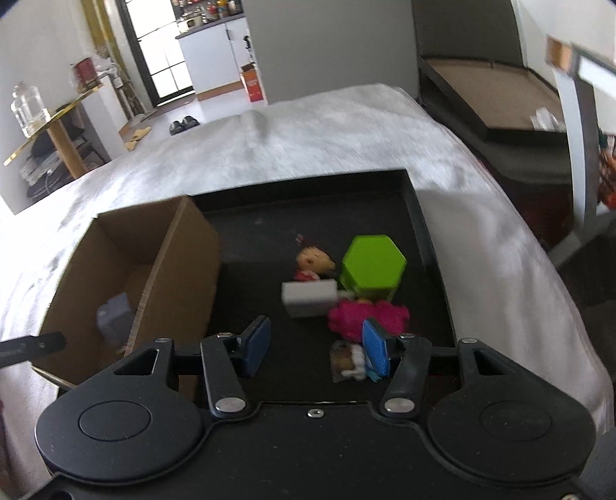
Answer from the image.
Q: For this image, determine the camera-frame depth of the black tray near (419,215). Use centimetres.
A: About 29.4 centimetres.
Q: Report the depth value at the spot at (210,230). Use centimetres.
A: Around 27.6 centimetres.
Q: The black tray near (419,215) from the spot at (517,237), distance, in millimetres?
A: About 125 millimetres, straight-line.
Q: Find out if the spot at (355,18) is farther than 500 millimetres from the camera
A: yes
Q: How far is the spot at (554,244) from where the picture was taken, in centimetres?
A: Looks like 51.9 centimetres.
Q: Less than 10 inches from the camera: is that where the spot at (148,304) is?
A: yes
